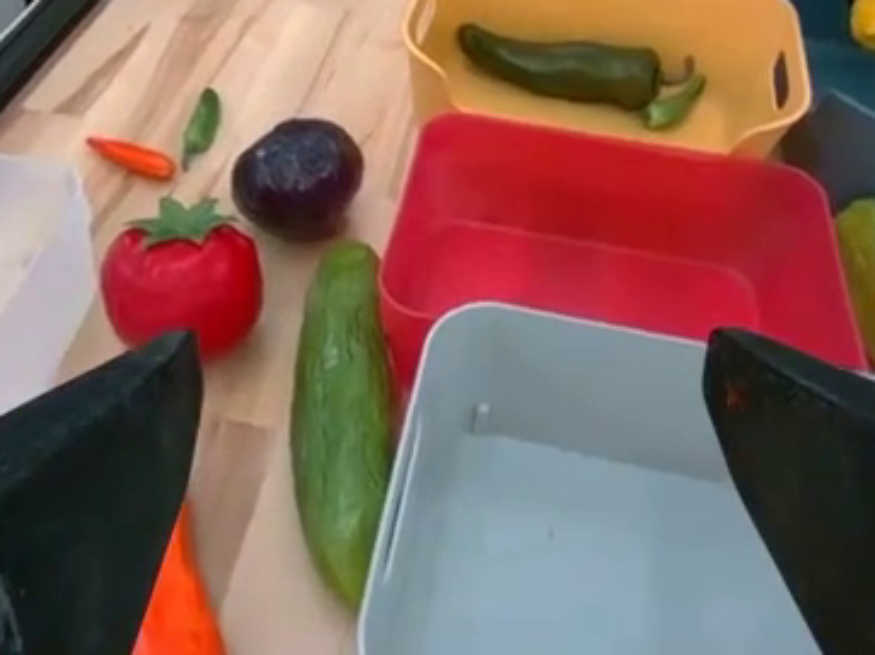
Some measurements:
The estimated depth of the yellow bin at pixel <445, 20> from the camera is 50.5 cm.
